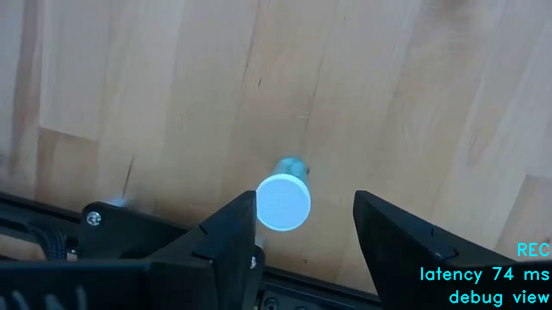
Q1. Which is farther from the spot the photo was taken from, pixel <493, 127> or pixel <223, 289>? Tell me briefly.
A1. My answer is pixel <493, 127>.

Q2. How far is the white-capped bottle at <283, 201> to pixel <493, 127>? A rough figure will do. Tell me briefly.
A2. That's roughly 14 cm.

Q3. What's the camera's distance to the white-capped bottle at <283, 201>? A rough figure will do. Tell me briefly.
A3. Approximately 13 cm.

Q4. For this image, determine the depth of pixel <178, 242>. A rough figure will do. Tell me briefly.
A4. 7 cm from the camera.

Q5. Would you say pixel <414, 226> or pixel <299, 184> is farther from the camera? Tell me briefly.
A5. Pixel <299, 184> is further away.

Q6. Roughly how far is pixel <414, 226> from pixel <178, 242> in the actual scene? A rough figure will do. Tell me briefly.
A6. approx 6 cm

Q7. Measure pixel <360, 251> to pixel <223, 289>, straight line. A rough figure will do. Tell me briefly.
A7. My estimate is 15 cm.

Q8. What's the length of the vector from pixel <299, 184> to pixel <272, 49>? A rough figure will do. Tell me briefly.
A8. Around 9 cm, point to point.

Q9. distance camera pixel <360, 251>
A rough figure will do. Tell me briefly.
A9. Roughly 20 cm.

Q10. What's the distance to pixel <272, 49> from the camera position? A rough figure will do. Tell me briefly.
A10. It's about 18 cm away.

